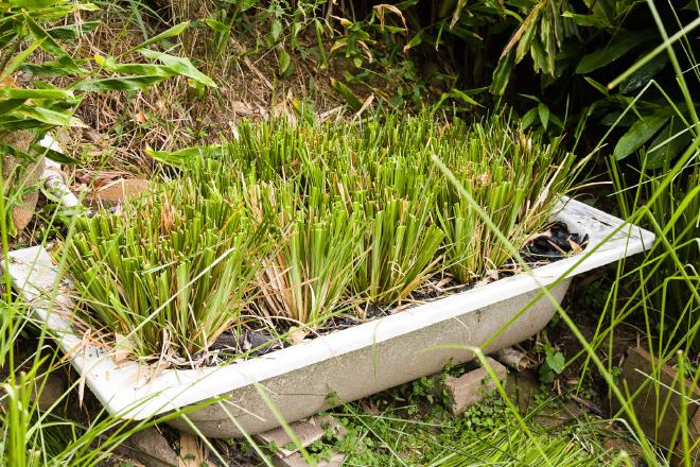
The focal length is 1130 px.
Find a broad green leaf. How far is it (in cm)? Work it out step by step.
Position in the image: (119, 84)
Opposite edges: (75, 86), (163, 79)
Apparent size = √((163 − 75)² + (86 − 79)²) = 88 px
Physical size ≈ 20.8 cm
Distance from the camera = focal length × physical size ÷ apparent size = 1130 × 20.8 ÷ 88 = 267.1 cm
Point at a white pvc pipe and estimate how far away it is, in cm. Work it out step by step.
Position in the image: (56, 175)
Opposite edges: (44, 136), (67, 207)
Apparent size = √((67 − 44)² + (207 − 136)²) = 75 px
Physical size ≈ 19.8 cm
Distance from the camera = focal length × physical size ÷ apparent size = 1130 × 19.8 ÷ 75 = 298.3 cm
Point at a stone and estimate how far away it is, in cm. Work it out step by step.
Position in the image: (301, 432)
Opposite edges: (256, 442), (340, 425)
Apparent size = √((340 − 256)² + (442 − 425)²) = 86 px
Physical size ≈ 21.7 cm
Distance from the camera = focal length × physical size ÷ apparent size = 1130 × 21.7 ÷ 86 = 285.1 cm
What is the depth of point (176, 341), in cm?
253.7
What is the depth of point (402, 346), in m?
2.783
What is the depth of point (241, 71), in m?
3.717
